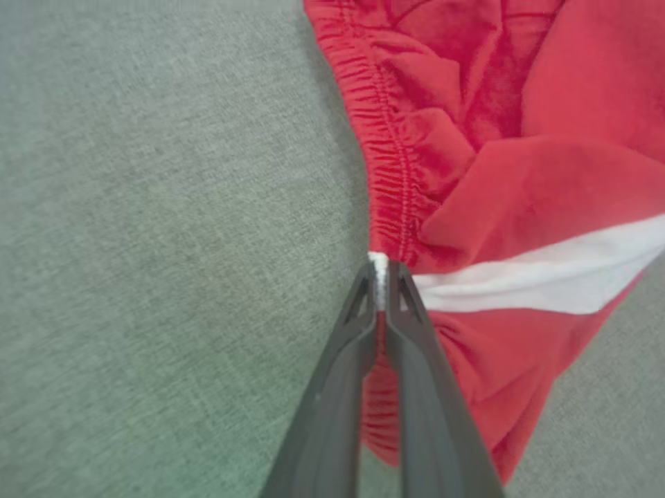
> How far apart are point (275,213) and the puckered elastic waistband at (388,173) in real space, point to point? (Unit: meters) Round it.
0.04 meters.
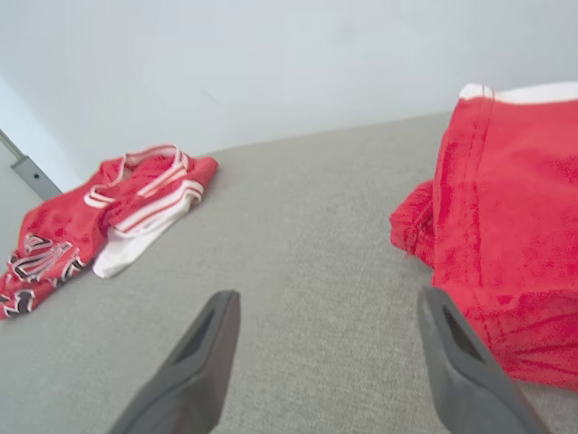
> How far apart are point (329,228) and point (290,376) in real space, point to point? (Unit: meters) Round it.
0.12 meters.
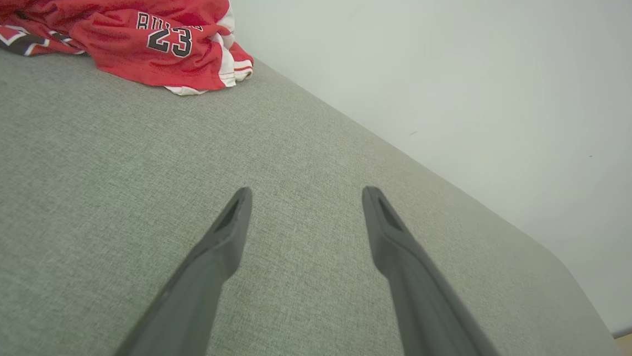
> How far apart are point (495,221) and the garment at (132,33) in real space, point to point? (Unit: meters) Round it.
0.62 meters.
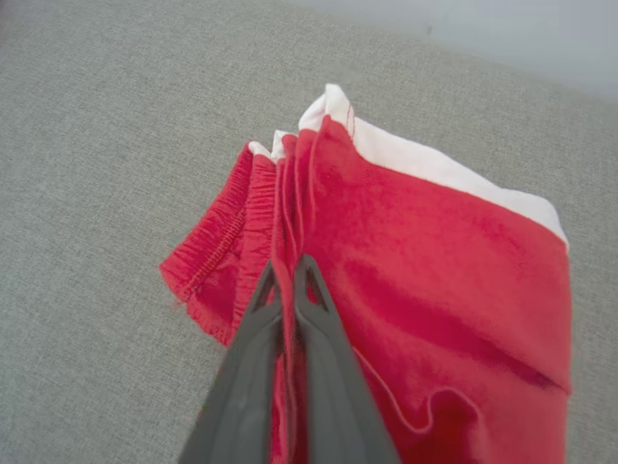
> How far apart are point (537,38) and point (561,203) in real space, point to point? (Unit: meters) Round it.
0.25 meters.
